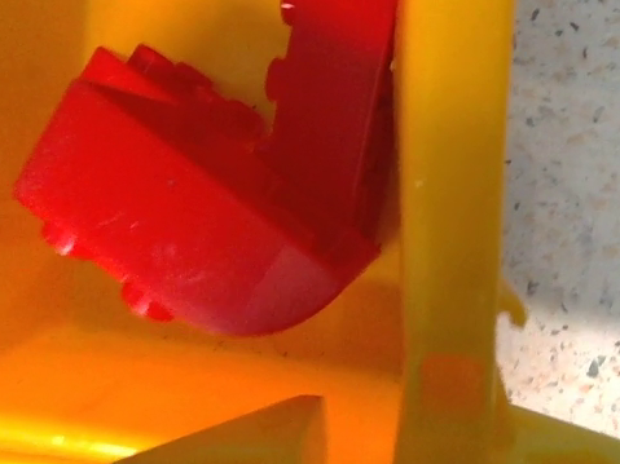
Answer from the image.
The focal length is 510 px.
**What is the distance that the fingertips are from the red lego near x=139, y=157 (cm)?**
6.3 centimeters.

